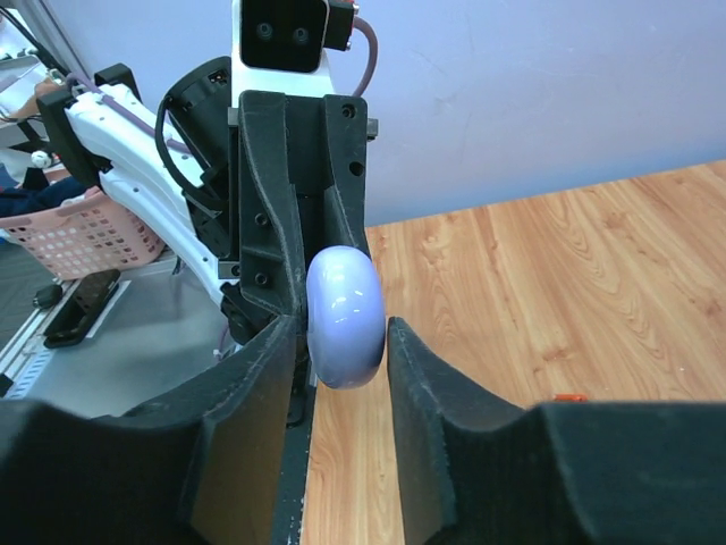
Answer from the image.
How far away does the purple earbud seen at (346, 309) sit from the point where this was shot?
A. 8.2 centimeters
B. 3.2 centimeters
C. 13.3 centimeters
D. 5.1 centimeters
C.
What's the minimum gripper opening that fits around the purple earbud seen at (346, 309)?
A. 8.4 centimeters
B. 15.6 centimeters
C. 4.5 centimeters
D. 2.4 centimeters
D.
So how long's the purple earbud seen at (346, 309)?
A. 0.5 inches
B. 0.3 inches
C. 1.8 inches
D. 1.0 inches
C.
